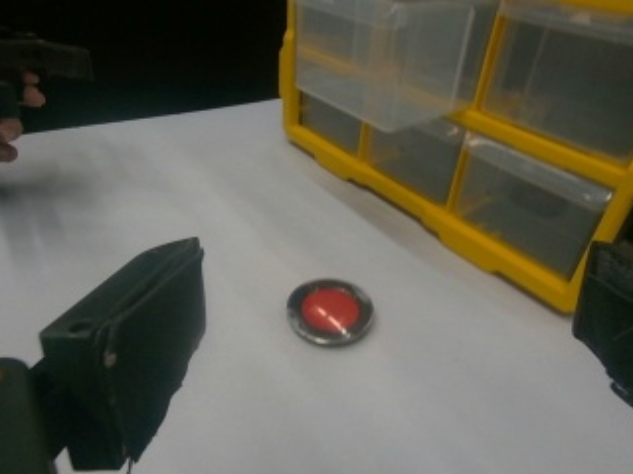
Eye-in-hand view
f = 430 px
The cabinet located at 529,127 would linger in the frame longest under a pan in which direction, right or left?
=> right
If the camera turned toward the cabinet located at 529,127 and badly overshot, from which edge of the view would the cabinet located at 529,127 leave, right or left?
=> left
